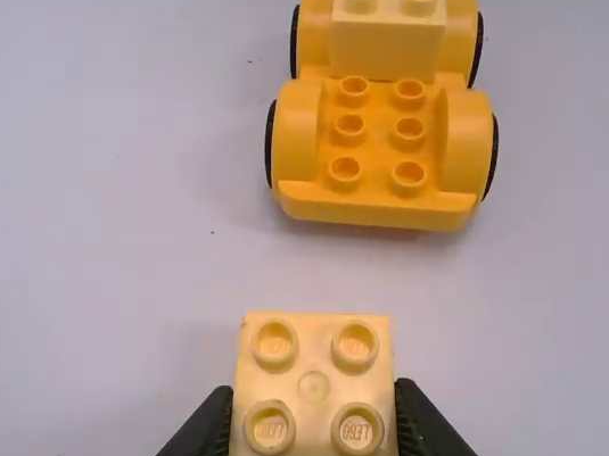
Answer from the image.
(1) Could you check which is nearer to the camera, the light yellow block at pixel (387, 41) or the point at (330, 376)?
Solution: point at (330, 376)
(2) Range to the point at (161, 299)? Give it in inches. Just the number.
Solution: 4.8
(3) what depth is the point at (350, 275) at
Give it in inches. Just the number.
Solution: 4.9
